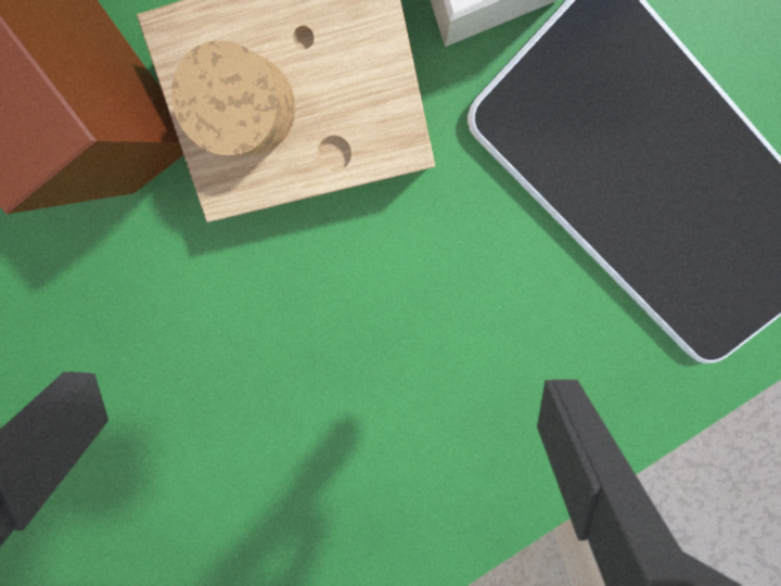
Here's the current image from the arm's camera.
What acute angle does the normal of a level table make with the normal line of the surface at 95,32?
about 90 deg
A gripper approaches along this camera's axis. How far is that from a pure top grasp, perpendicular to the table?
about 17 deg
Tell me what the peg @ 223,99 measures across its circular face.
about 3 cm
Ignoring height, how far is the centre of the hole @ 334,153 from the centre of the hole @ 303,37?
about 4 cm
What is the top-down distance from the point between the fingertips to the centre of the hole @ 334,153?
about 6 cm
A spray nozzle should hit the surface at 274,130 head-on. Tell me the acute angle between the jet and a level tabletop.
about 1 deg
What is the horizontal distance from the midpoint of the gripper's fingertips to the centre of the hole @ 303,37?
about 10 cm
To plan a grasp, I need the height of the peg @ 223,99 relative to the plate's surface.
about 2 cm
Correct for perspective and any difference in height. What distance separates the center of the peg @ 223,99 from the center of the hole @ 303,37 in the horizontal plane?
about 3 cm
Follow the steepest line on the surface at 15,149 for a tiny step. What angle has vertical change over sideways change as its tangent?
about 0 deg
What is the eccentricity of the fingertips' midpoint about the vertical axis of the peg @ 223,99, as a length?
about 8 cm
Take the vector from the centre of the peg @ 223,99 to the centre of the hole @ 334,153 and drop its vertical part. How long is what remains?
about 3 cm
